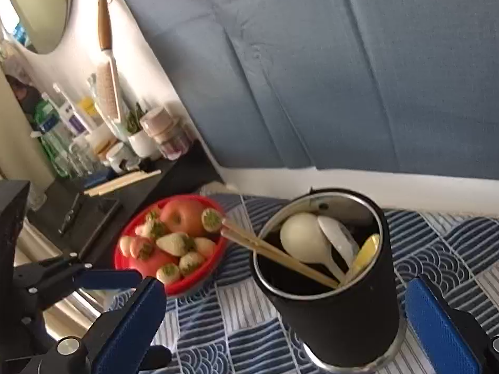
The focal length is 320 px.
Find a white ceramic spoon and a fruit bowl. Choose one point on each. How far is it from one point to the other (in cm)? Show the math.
White ceramic spoon: pixel (304, 241), depth ≈ 26.5 cm
Fruit bowl: pixel (196, 279), depth ≈ 38.6 cm
Offset across the image ≈ 14.3 cm
Depth offset = 38.6 − 26.5 = 12.1 cm
Distance = √(offset across the image² + depth offset²) = √(14.3² + 12.1²) = 18.7 cm
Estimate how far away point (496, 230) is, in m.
0.33
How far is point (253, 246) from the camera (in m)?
0.24
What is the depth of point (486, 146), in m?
0.35
